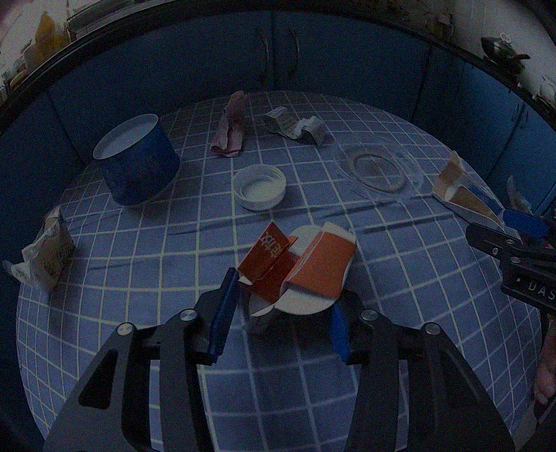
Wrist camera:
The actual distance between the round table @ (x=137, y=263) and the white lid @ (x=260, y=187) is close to 11.2 centimetres.
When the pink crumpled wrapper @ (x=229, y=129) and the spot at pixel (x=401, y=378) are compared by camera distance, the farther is the pink crumpled wrapper @ (x=229, y=129).
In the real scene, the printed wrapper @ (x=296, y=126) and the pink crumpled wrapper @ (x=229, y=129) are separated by 7.2 centimetres, point to point.
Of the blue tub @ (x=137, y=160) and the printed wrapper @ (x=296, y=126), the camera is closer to the blue tub.
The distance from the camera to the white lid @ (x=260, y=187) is 17.0 centimetres.
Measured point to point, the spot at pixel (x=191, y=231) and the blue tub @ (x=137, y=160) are 7.5 centimetres apart.
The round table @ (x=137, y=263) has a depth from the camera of 13.5 centimetres.
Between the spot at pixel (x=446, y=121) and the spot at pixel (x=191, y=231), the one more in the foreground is the spot at pixel (x=191, y=231).
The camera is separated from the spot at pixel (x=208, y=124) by 24.2 centimetres.
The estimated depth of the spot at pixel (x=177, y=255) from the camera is 14.0 centimetres.
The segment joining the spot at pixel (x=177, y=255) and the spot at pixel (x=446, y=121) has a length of 139.7 centimetres.
